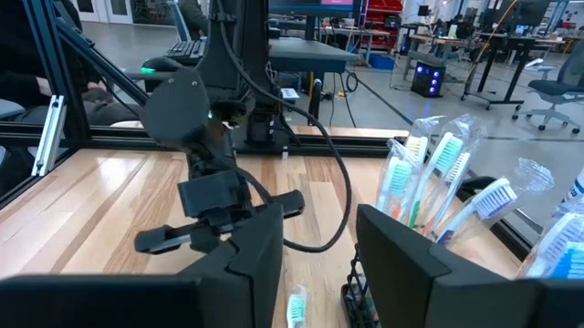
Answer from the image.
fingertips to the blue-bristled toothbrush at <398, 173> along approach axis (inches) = 3.8
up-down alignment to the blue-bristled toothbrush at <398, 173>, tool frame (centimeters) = 2.3 down
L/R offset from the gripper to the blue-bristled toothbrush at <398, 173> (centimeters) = 6.4 right
